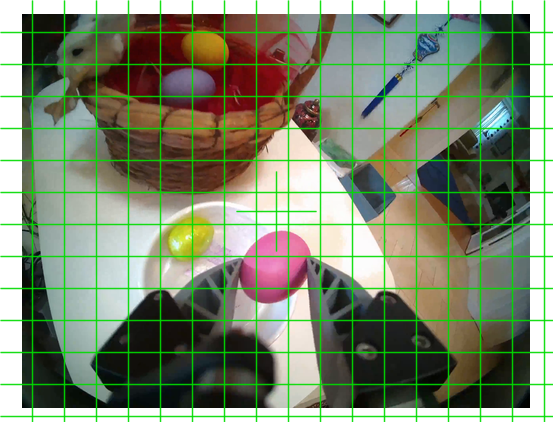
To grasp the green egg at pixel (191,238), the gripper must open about 1.7 inches.
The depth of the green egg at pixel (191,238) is 6.4 inches.
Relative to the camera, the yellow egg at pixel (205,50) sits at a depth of 6.7 inches.
